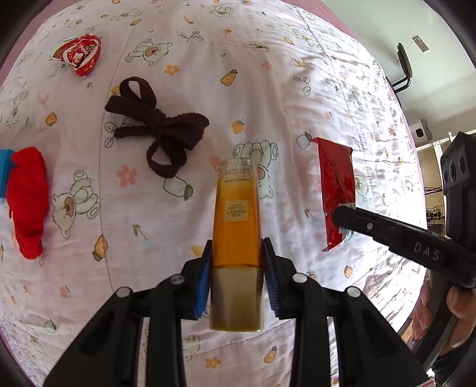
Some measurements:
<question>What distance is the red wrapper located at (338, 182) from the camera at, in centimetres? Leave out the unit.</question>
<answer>15.0</answer>
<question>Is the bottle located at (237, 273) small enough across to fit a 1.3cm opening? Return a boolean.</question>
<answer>False</answer>
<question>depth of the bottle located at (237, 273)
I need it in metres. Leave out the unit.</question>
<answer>0.096</answer>
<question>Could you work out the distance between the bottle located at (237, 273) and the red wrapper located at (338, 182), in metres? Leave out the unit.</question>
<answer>0.122</answer>
